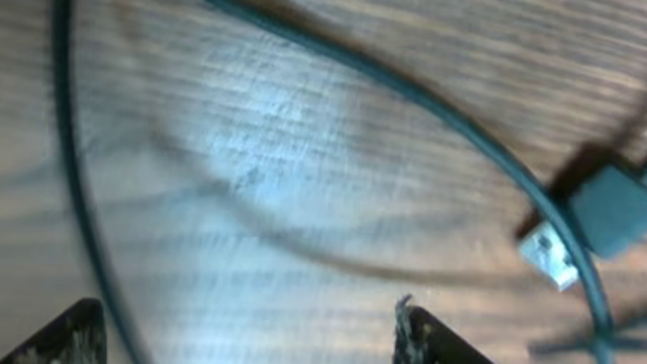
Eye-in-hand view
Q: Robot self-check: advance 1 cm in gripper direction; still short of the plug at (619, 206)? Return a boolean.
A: true
